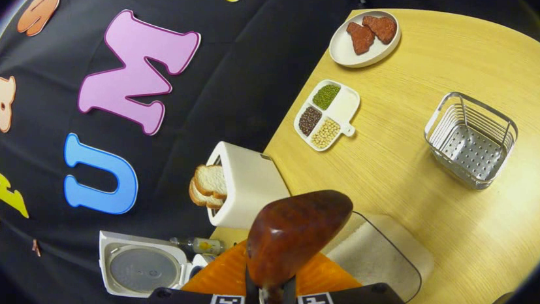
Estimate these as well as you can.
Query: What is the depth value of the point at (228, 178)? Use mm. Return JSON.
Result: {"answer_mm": 399}
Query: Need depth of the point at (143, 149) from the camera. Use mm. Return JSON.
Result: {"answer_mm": 557}
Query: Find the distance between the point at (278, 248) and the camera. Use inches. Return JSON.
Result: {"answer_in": 2.9}
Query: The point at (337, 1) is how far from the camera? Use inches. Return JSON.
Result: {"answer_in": 22.9}
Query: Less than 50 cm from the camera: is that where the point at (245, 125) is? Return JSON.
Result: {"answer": false}
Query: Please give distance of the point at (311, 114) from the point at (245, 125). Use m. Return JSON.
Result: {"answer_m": 0.245}
